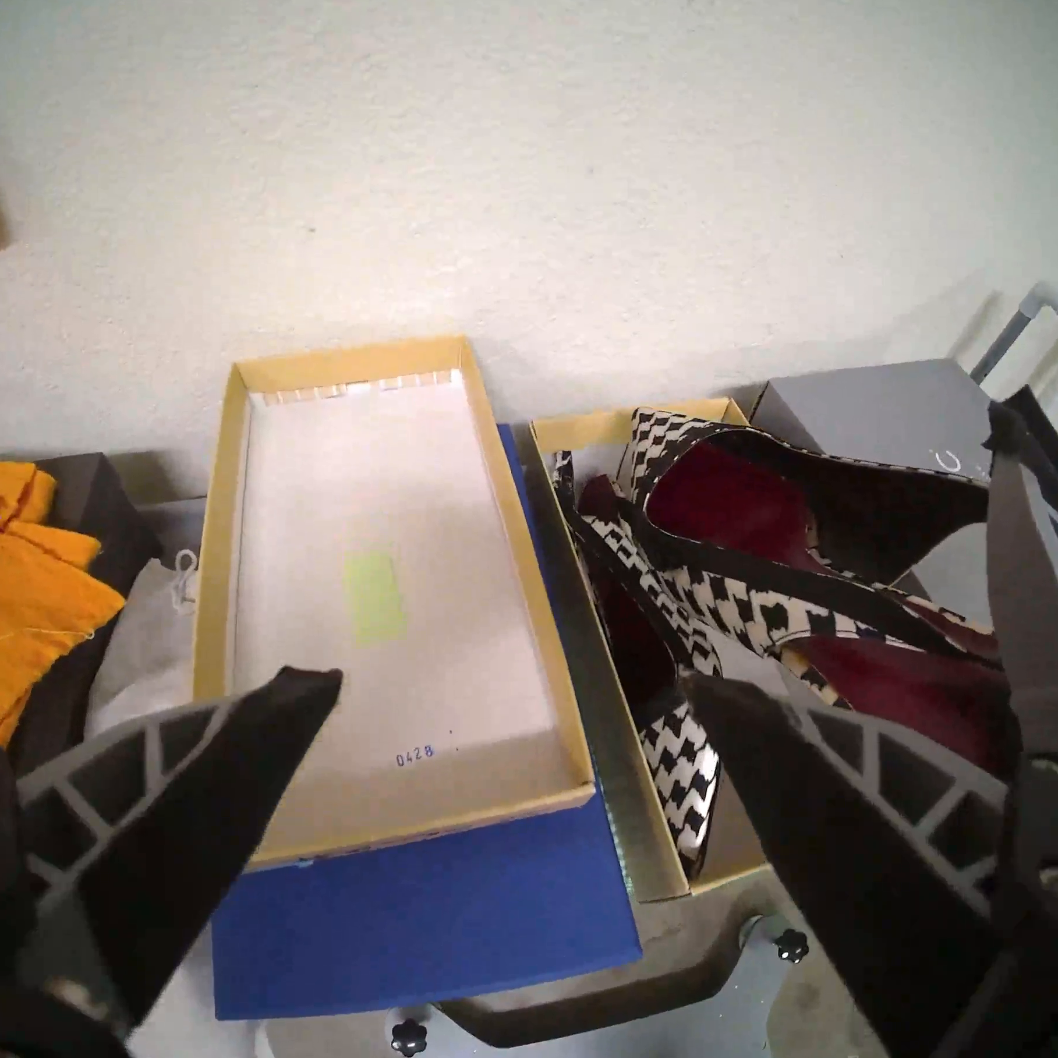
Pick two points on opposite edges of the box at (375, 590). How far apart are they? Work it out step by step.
Real size ≈ 16.0 cm
Endpoints: (195, 628), (535, 558)
Size in pixels = √((535 - 195)² + (628 - 558)²) = 347 px
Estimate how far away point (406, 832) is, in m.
0.195
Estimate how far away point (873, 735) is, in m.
0.077
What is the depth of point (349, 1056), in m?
0.856
